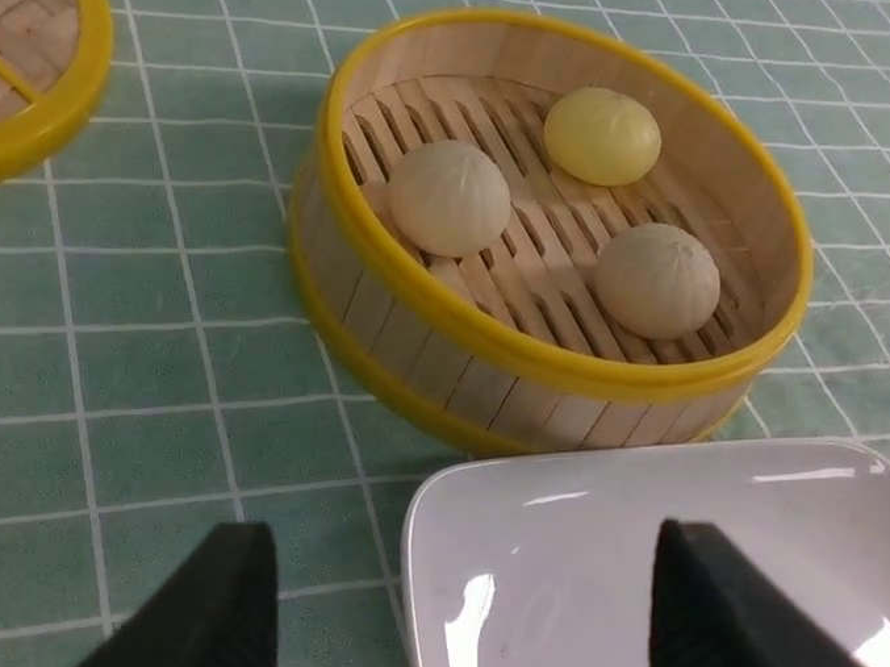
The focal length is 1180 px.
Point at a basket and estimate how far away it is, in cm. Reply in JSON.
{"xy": [476, 337], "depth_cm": 43.1}
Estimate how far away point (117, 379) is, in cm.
44.4
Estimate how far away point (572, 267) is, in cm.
52.5
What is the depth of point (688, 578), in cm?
11.3
